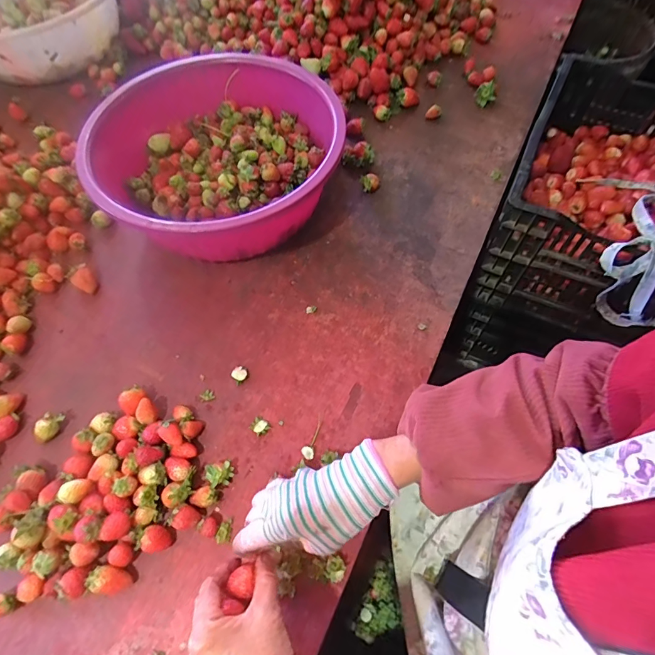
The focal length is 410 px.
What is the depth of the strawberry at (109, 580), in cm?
39.0
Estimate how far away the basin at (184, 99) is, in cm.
59.3
